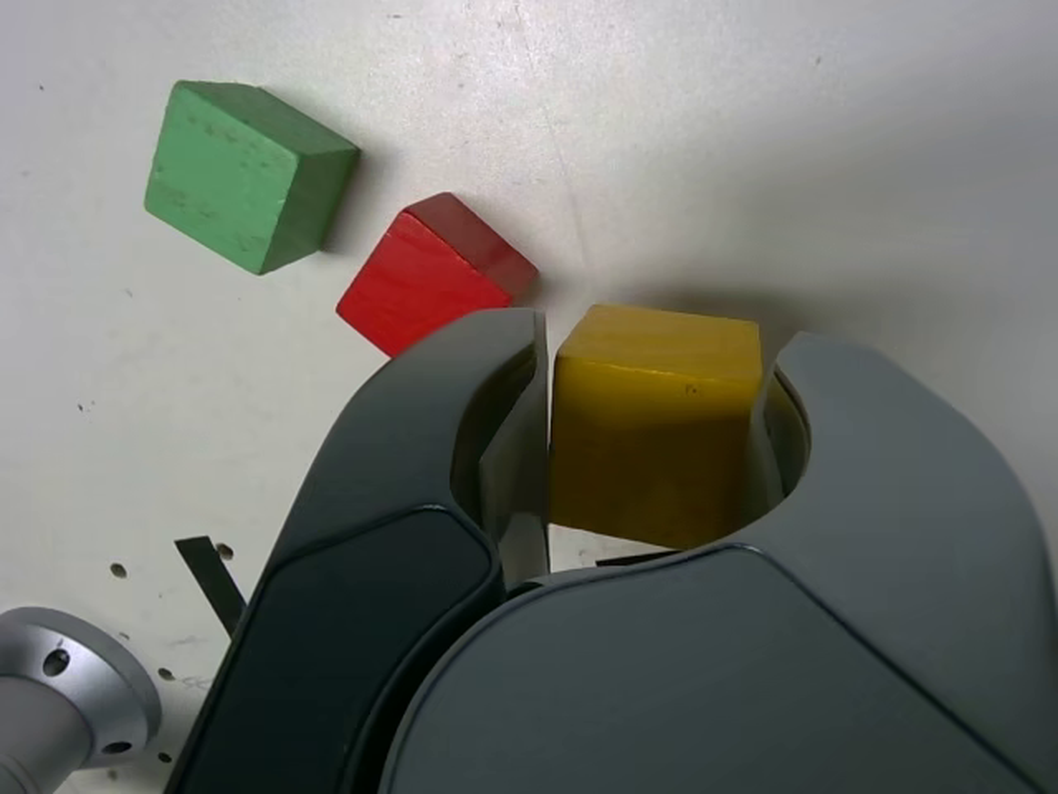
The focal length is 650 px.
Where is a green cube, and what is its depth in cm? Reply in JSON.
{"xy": [248, 174], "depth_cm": 18.4}
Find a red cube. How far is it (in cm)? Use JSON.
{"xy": [438, 265], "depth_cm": 18.4}
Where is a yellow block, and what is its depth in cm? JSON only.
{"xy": [655, 387], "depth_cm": 11.1}
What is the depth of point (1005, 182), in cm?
17.9
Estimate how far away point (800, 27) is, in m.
0.17
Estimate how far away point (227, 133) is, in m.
0.18
